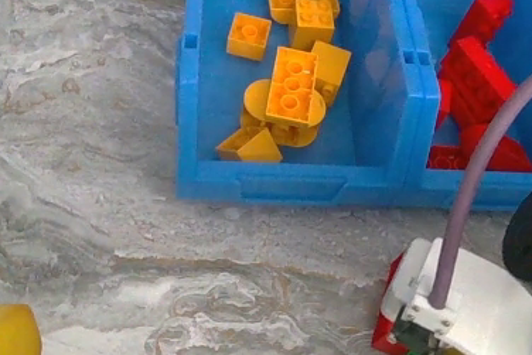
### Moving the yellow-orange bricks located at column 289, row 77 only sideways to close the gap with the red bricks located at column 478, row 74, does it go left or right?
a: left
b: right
b

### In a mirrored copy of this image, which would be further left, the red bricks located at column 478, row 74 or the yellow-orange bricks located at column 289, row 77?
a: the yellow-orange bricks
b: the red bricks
b

